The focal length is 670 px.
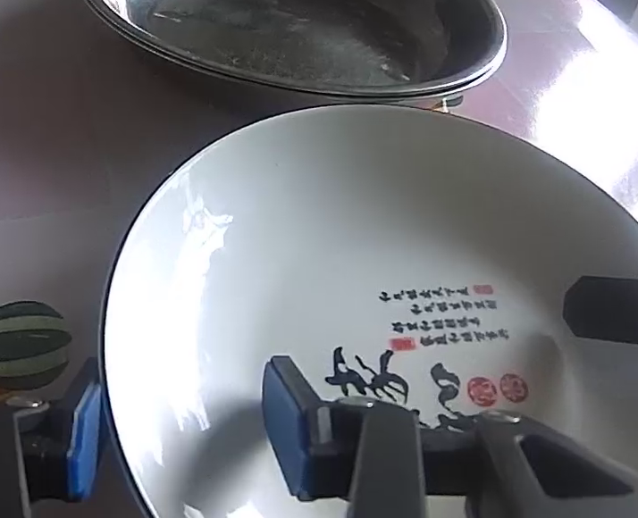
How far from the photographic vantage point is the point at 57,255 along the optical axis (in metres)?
0.202

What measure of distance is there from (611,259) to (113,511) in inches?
6.65

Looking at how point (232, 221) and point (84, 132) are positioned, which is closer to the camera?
point (232, 221)

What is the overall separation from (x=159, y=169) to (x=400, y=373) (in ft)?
0.376

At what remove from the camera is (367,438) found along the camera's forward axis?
3.70 inches

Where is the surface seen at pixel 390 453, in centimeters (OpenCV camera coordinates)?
(1.1, 2.7, 9.0)

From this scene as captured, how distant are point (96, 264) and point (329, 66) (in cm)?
15.3

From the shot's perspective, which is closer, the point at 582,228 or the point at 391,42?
the point at 582,228

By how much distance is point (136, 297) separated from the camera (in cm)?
15.6

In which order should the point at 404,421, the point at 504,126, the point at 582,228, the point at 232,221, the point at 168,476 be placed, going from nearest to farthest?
the point at 404,421, the point at 168,476, the point at 232,221, the point at 582,228, the point at 504,126

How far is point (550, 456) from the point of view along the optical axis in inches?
3.50

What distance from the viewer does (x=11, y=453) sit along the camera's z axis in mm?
80

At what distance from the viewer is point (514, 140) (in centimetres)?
21.8

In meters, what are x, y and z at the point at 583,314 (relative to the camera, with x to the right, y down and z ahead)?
(0.084, 0.018, 0.197)

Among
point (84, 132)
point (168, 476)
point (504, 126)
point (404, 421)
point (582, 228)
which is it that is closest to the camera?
point (404, 421)

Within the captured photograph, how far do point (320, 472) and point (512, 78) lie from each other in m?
0.286

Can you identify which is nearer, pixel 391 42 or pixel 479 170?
pixel 479 170

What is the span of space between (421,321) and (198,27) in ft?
0.602

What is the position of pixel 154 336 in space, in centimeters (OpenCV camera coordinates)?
(-4.0, 1.9, 15.8)

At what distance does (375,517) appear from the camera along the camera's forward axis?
0.243 ft

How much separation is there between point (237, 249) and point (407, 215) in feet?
0.197

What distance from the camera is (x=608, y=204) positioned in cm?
21.1

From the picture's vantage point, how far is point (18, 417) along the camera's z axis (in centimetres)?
9.2
